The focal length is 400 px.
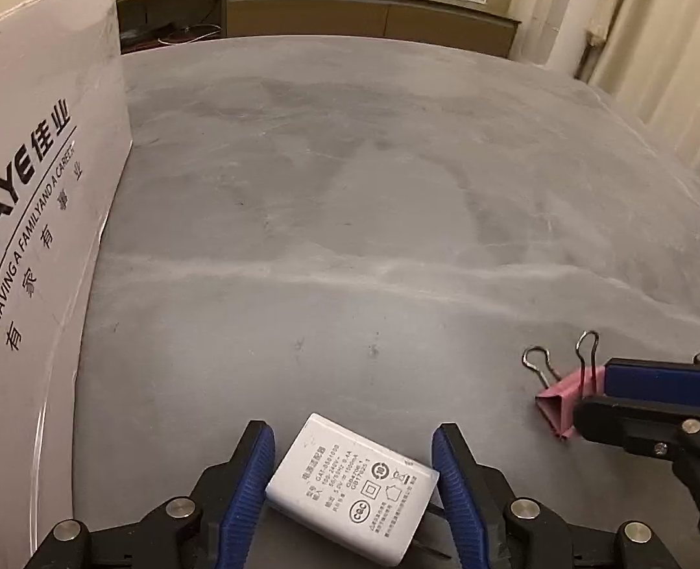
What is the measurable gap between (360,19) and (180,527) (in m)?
1.54

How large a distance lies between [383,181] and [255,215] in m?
0.08

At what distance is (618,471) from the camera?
0.414 ft

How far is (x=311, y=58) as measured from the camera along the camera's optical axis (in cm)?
37.1

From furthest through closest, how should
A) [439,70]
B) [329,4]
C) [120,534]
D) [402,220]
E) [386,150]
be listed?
[329,4], [439,70], [386,150], [402,220], [120,534]

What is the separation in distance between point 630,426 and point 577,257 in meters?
0.13

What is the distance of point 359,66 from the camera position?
368mm

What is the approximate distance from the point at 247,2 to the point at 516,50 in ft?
3.79

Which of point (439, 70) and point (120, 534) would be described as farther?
point (439, 70)

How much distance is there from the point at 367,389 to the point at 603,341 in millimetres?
126

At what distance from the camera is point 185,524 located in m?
0.07

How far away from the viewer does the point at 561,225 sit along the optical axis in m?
0.23

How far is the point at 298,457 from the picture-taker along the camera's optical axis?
10.2cm

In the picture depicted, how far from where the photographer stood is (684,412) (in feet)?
0.29

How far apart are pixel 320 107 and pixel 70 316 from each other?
0.775 feet

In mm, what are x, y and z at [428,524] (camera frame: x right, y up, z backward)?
(26, -77, -110)

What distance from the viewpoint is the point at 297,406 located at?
0.13m

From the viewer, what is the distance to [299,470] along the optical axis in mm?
100

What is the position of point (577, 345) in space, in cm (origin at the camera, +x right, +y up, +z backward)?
(10.9, -2.7, -16.7)

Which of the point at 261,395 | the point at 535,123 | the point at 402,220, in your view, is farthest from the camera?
the point at 535,123

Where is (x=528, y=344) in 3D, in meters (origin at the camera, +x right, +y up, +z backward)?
(0.079, -0.025, -0.163)

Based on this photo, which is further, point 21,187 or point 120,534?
point 21,187

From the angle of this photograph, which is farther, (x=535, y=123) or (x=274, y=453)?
(x=535, y=123)
